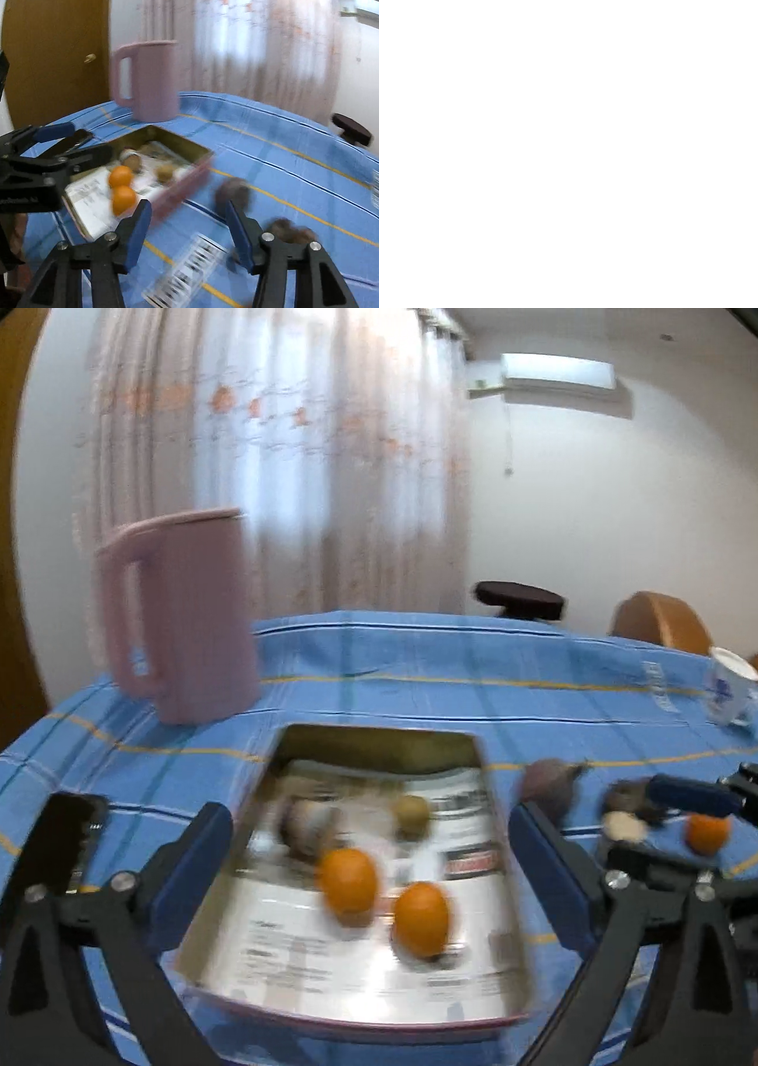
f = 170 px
Okay, how far behind the spot at (154, 247) does the spot at (185, 132) sit? Tell me briefly. Around 0.226 m deeper.
Distance of the spot at (140, 154) from the lens? Tell me briefly. About 0.306 m from the camera.
What distance is the spot at (266, 203) from the camera at? Tell me briefly. Looks like 0.214 m.
Roughly how far is the dark purple fruit at (234, 190) from the spot at (143, 46) in the actual scene? Tell me briefly. About 0.369 m, straight-line.
